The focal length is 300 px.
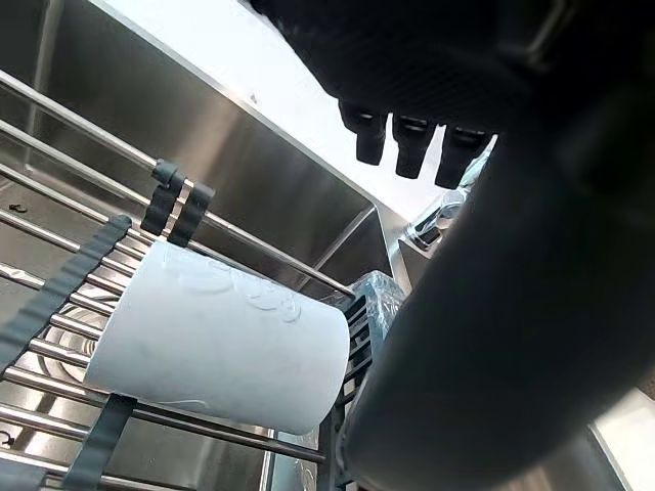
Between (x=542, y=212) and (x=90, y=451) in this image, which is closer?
(x=542, y=212)

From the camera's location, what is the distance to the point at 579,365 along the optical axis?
0.040 meters

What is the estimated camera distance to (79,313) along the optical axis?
209 millimetres

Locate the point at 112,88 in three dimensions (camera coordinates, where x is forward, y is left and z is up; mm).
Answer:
(346, 261, 196)

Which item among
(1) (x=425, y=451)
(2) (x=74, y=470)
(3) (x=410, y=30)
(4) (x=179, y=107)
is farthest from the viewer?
(4) (x=179, y=107)

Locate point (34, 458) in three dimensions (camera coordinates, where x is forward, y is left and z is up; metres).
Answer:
(0.149, 0.156, -0.101)

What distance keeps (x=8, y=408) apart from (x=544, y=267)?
0.118m

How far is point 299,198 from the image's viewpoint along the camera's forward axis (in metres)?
0.444

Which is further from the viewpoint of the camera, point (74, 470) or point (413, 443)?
point (74, 470)

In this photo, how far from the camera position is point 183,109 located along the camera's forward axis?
368 millimetres

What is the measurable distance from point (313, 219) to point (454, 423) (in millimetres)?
426

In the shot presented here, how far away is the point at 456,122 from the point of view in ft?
0.155

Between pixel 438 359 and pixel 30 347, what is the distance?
89 millimetres

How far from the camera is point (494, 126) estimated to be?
0.150 feet

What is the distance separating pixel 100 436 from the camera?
0.228 ft

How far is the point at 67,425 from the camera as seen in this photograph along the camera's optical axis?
0.258ft
